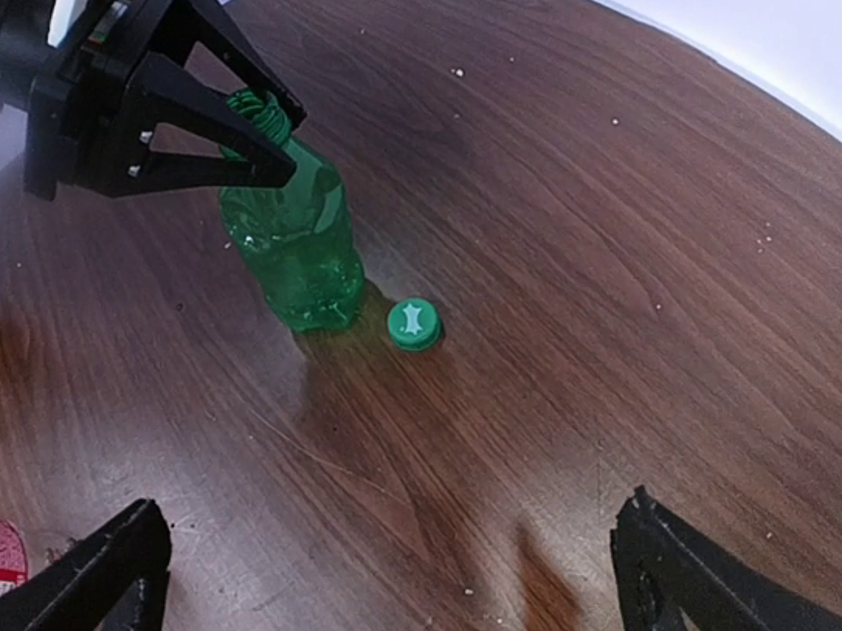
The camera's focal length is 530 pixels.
Q: Suppose the bottle at (292, 230) was the goal and the gripper had been traveling to the right as the camera sees it. Has it overshot or stopped short?
A: overshot
Q: Would someone who claims the bottle at (292, 230) lies right of the image centre be mistaken?
A: yes
